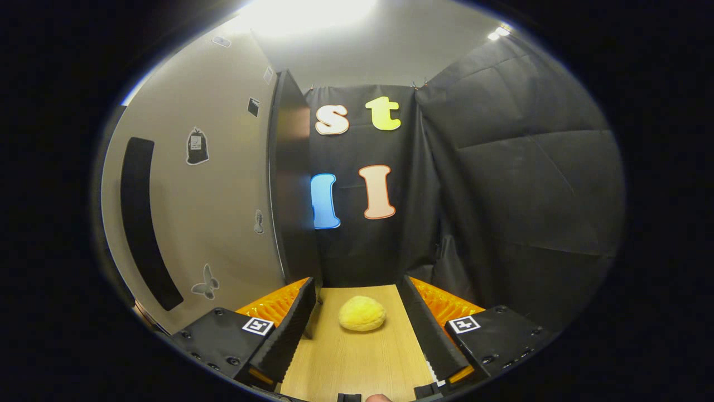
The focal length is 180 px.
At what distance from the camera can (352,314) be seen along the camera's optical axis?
46.9 centimetres

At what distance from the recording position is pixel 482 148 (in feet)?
1.737

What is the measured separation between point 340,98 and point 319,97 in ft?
0.461

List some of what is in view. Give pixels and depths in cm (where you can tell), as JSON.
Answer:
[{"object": "black cloth wall", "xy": [502, 185], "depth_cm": 46.5}, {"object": "yellow ball", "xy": [363, 314], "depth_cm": 46.5}, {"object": "wooden tabletop", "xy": [357, 357]}]

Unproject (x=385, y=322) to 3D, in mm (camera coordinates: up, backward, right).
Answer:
(-474, -503, 98)

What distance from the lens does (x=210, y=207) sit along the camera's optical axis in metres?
0.179

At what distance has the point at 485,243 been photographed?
21.96 inches

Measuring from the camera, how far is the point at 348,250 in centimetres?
92.3

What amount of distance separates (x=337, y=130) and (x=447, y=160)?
2.005ft

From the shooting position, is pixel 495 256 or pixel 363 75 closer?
pixel 495 256

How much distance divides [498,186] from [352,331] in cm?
75.7

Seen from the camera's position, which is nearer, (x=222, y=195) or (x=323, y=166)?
(x=222, y=195)

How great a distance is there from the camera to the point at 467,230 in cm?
66.4

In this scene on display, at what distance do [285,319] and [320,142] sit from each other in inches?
38.01

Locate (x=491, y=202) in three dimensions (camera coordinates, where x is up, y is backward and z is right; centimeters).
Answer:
(0.9, -51.9, 48.7)

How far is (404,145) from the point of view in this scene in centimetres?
93.8

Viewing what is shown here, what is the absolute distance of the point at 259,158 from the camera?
12.37 inches
